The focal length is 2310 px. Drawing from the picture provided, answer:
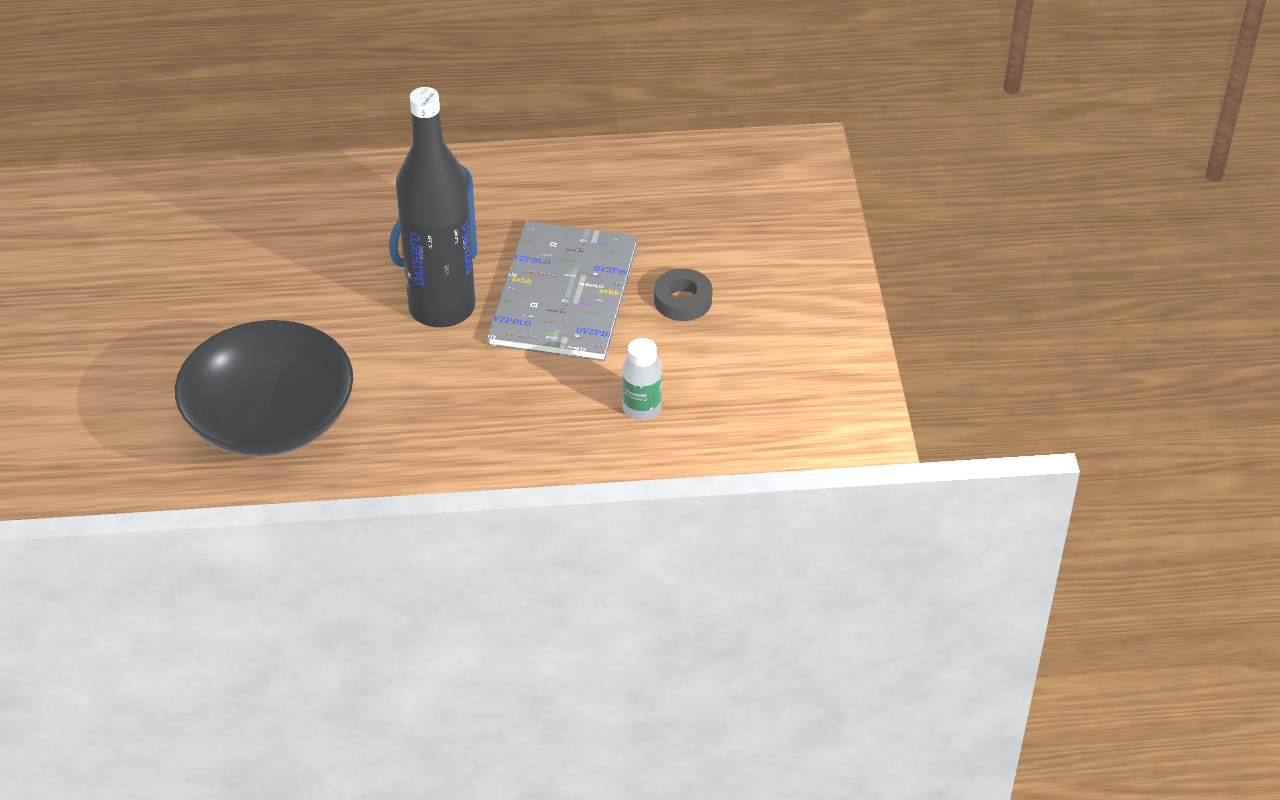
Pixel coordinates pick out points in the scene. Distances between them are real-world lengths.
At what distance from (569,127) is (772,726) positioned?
1990mm

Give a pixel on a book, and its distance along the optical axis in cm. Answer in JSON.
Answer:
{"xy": [563, 291], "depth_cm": 260.5}

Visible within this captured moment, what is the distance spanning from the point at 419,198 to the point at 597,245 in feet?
0.928

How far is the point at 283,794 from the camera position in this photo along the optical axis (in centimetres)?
203.5

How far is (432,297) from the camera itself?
254.9cm

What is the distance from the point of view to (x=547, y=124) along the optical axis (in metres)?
3.860

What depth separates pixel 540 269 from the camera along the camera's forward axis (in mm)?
2630

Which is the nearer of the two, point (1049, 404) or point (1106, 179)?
point (1049, 404)

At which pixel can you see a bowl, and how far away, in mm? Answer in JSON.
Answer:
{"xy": [264, 387], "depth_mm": 2513}

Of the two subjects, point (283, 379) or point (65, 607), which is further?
point (283, 379)

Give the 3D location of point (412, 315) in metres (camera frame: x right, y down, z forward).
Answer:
(-0.256, -0.095, 2.593)

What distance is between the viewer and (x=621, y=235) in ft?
8.758

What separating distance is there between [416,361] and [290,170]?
1.190 feet

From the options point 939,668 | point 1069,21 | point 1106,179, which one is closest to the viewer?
point 939,668

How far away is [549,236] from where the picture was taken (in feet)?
8.753

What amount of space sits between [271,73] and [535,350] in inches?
61.80

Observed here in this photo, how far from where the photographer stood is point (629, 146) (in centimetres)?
279.7

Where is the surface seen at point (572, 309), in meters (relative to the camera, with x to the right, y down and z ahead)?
(-0.076, -0.102, 2.586)

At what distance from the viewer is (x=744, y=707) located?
199.9cm
